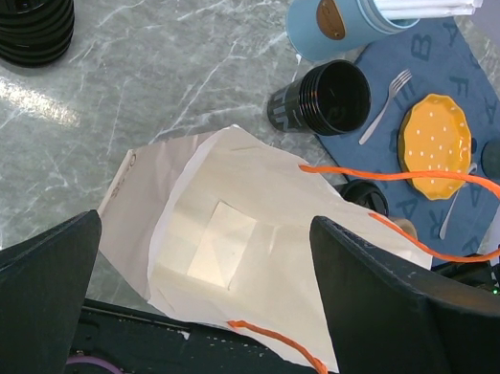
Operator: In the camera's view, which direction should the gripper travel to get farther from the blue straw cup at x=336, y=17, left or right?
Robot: left
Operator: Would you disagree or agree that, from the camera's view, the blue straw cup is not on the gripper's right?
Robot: disagree
